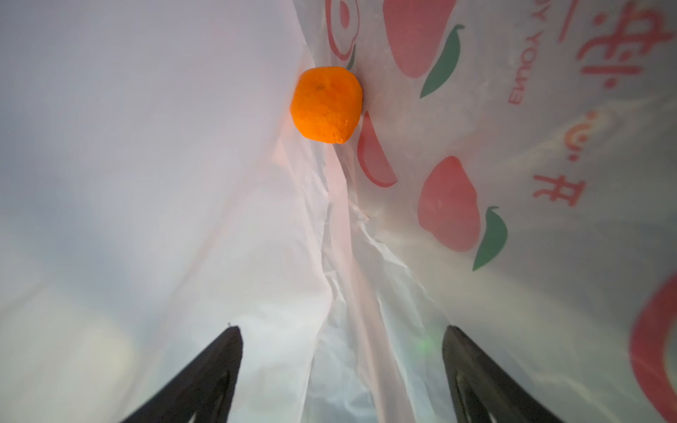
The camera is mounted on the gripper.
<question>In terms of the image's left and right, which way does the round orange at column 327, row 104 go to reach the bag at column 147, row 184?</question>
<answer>left</answer>
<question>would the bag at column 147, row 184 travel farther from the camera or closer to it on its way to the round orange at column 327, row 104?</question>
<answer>closer</answer>
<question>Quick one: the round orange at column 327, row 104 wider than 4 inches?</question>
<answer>nope</answer>
